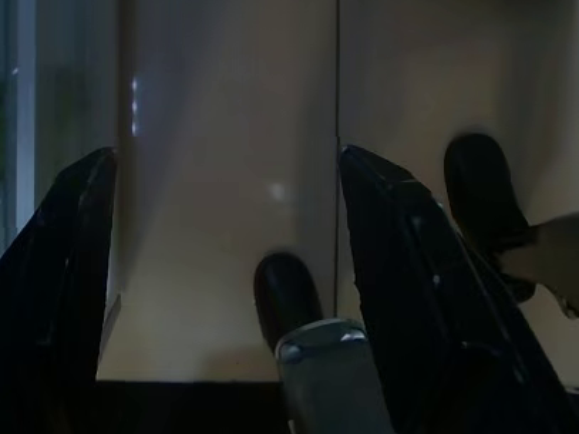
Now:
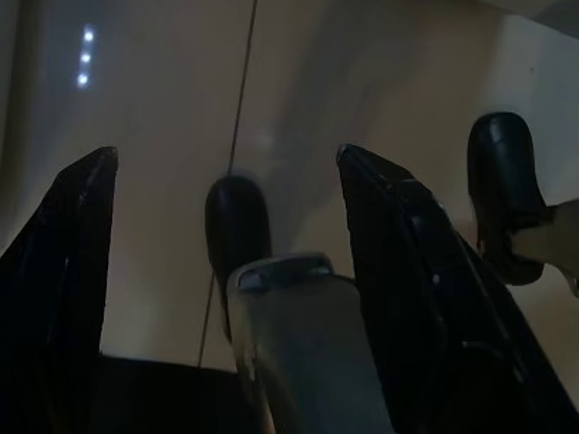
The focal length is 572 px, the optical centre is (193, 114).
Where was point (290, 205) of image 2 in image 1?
hidden
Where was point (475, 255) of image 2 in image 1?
on the gripper
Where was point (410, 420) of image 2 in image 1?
on the gripper
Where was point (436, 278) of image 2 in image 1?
on the gripper
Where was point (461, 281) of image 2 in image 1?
on the gripper
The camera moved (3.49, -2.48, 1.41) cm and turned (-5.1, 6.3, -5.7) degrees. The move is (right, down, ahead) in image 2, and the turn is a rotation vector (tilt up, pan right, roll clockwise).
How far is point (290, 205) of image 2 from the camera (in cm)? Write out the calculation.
Same point in image 1: hidden, so can't triangulate
Depth ≈ 66.5 cm
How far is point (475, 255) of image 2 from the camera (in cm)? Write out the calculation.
Same point in image 1: it moves with the camera, so can't triangulate
Depth ≈ 7.7 cm
